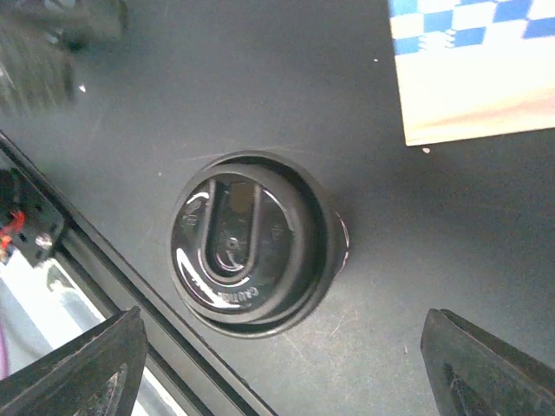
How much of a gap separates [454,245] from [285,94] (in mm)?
174

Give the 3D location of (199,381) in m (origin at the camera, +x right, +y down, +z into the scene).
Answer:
(-0.063, 0.146, 0.285)

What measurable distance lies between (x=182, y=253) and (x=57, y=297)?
28.3 cm

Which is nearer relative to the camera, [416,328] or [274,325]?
[274,325]

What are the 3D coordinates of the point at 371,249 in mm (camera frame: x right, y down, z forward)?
(70, 29, 244)

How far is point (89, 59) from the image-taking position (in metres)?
0.383

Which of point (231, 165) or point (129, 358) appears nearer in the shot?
point (129, 358)

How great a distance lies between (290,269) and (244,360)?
169 mm

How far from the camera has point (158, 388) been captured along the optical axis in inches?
11.85

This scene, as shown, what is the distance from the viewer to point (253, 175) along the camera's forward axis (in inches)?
5.83

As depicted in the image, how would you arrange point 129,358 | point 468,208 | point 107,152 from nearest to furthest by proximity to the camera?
point 129,358
point 468,208
point 107,152

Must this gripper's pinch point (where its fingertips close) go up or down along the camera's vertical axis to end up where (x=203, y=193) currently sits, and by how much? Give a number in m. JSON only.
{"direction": "up", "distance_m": 0.040}

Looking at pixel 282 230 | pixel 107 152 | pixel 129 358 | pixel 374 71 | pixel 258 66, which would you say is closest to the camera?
pixel 129 358

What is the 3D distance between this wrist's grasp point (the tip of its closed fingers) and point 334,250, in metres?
0.057

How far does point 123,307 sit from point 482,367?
1.062 ft

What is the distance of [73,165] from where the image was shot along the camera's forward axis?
0.374m

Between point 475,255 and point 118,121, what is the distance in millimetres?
347

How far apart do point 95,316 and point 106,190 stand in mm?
128

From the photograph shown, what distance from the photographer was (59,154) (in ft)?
1.263

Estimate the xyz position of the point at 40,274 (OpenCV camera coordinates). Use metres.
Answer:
(-0.259, 0.072, 0.372)

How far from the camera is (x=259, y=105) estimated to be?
0.292 metres

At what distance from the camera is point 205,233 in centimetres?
15.5

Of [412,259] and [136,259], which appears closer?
[412,259]

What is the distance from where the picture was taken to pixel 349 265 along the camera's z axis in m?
0.249

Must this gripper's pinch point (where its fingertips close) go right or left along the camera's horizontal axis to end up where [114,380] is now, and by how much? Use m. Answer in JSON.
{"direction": "left", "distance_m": 0.042}

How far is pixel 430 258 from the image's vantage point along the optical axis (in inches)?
9.00

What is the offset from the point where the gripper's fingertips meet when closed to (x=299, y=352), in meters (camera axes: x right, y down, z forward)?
(0.017, 0.076, 0.161)
